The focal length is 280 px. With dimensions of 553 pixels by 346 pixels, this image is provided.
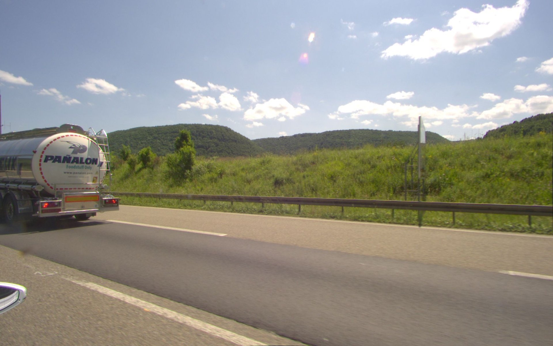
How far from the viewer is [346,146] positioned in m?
19.4

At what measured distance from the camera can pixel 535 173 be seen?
12.1 metres

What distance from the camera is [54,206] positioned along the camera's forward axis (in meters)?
8.78

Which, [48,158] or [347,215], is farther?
[347,215]

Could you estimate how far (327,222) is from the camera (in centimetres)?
1062

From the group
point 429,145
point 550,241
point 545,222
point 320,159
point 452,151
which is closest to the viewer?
point 550,241

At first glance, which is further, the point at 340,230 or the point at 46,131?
the point at 46,131

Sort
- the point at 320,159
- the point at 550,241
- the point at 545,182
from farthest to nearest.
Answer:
the point at 320,159 > the point at 545,182 > the point at 550,241

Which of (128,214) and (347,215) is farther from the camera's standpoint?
(128,214)

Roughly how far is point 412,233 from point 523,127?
12278 mm

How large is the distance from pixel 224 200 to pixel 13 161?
27.8ft

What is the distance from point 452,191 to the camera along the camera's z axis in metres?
12.7

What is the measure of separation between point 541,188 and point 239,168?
16905 mm

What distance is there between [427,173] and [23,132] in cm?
1796

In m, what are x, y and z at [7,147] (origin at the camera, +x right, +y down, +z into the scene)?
(-10.10, -1.10, 10.60)

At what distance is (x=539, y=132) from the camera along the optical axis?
47.0 feet

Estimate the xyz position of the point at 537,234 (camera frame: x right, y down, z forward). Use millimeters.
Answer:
(7563, 1561, 8200)

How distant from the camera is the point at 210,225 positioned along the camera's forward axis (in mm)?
9678

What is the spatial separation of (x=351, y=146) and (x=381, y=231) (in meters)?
13.8

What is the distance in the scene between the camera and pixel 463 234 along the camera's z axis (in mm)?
8273

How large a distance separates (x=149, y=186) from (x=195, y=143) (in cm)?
1604

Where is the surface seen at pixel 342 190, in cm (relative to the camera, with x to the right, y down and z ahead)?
(358, 63, 1531)

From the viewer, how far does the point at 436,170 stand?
47.0 ft
